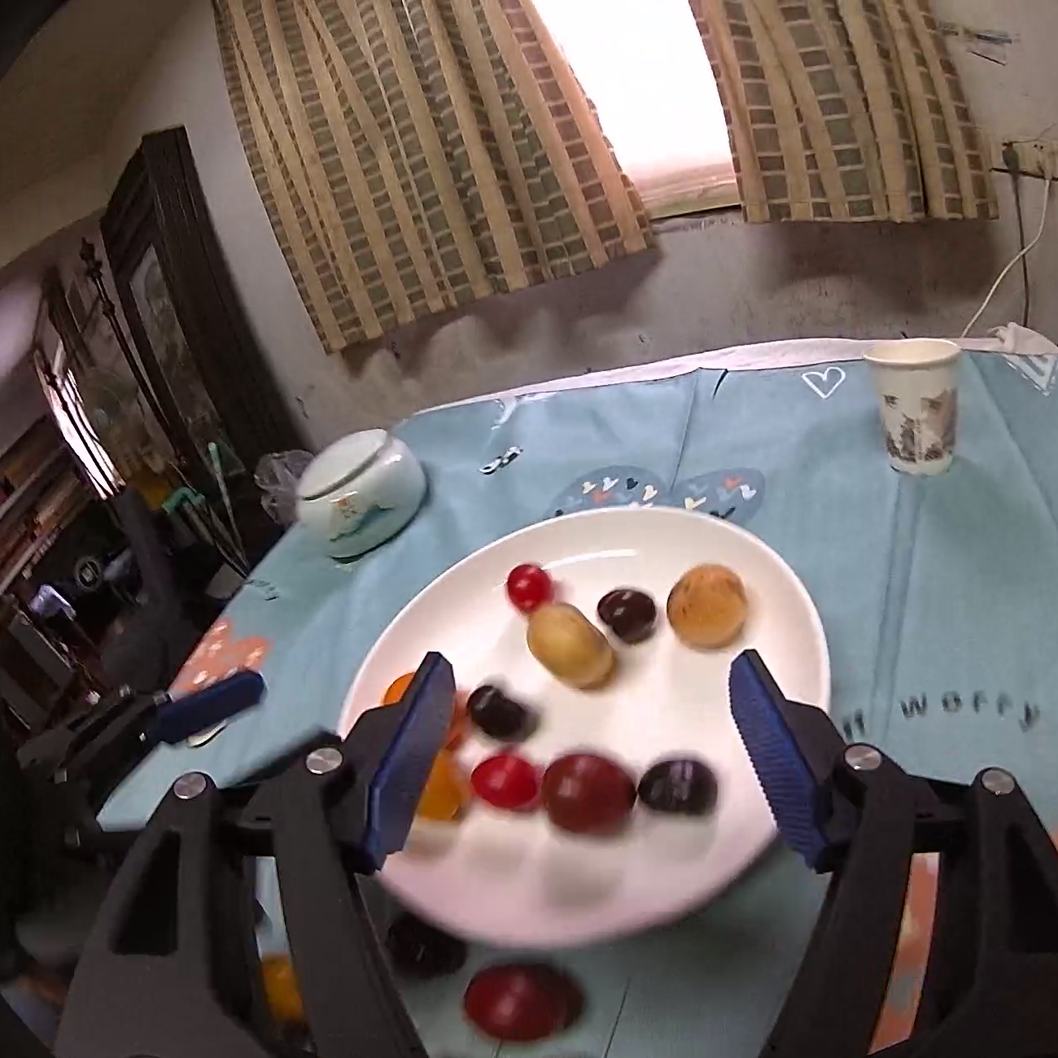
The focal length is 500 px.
the on-screen vertical direction for getting the white oval plate at (495, 876) to the tan round fruit at (562, 637) is up
Measured against the small speckled tan ball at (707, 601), the white oval plate at (495, 876) falls to the left in the image.
Toward the small speckled tan ball, the white oval plate at (495, 876) must move in the image in this vertical direction: up.
